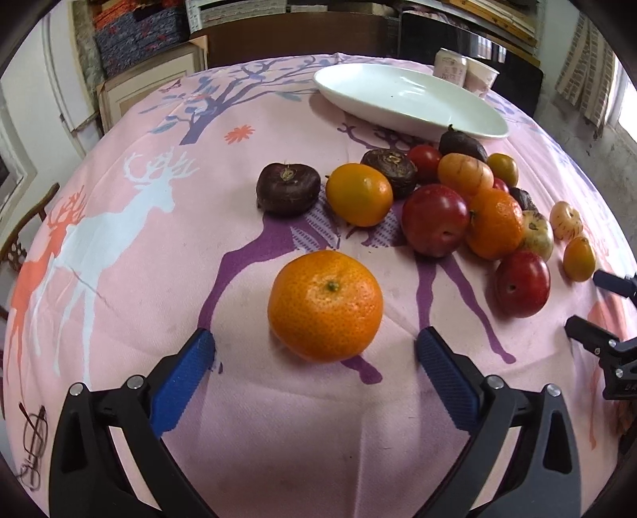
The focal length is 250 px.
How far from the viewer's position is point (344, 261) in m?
0.094

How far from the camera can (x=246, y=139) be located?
0.689 feet

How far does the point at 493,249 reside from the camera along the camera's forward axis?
0.117 meters

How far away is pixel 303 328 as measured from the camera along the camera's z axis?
84 mm

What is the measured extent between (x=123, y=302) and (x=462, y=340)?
0.660ft

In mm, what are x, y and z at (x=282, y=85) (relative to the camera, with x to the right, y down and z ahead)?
(-50, -270, 301)

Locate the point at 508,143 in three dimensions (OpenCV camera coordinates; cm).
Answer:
(27.9, -17.1, 23.7)

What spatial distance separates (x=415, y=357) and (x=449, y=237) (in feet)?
0.216

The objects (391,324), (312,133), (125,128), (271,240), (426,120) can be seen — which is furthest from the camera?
(125,128)

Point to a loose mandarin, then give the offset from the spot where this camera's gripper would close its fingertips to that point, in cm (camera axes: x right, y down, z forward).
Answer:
[325,306], offset (0.4, -2.0, -4.7)

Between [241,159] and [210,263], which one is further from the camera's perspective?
[241,159]

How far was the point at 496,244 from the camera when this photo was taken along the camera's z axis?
114 mm

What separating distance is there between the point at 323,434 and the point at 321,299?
6.3 cm

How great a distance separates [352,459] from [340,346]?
57mm

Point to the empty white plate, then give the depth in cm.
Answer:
(406,100), 26.7 cm

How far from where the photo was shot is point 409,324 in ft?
0.383

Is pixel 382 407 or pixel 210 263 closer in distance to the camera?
pixel 382 407

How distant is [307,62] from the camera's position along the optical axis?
0.383 metres

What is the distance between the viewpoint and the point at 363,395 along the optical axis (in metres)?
0.098
